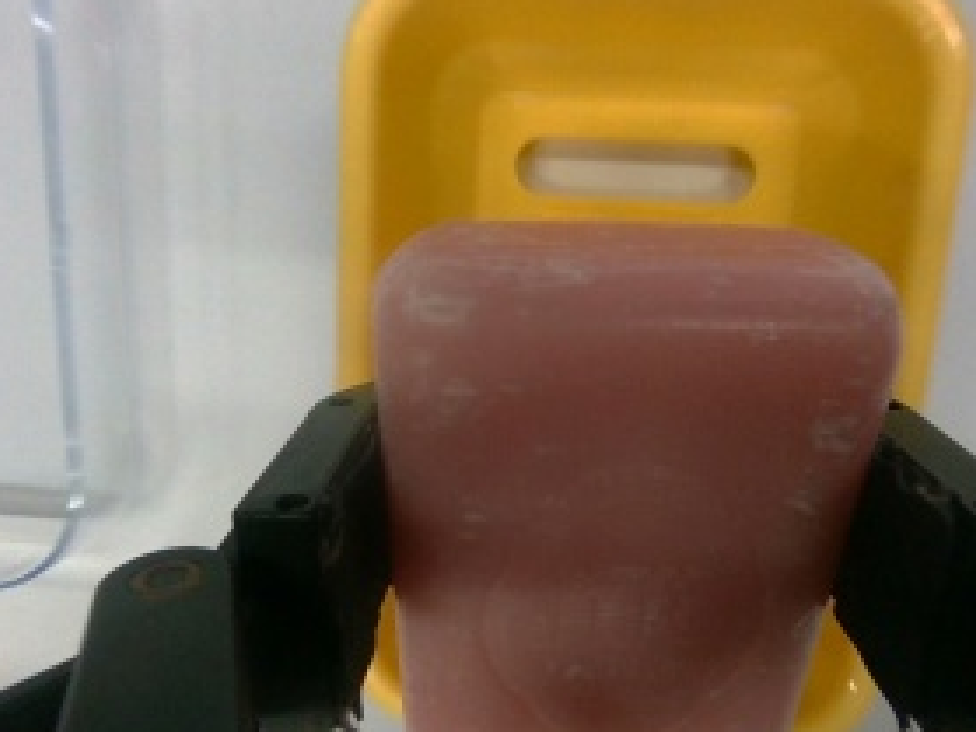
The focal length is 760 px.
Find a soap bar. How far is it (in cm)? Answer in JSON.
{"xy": [634, 513], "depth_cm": 7.0}
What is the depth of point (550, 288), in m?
0.07
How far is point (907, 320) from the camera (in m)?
0.11
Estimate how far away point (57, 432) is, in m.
0.17
